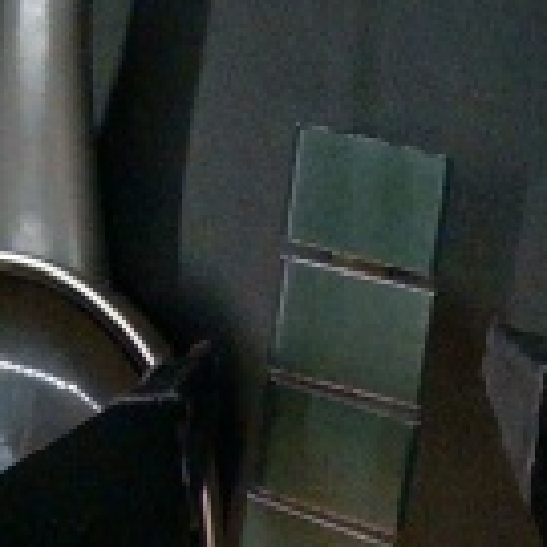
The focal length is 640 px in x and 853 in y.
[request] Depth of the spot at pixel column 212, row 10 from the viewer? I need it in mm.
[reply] 175 millimetres
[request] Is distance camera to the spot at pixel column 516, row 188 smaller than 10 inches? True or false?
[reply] True
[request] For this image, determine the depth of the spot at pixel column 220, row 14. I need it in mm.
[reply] 174 millimetres
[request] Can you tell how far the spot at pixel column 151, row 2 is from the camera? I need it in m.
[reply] 0.178 metres
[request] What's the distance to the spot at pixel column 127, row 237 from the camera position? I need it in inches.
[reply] 7.2 inches
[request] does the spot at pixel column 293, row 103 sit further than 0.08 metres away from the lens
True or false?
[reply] True
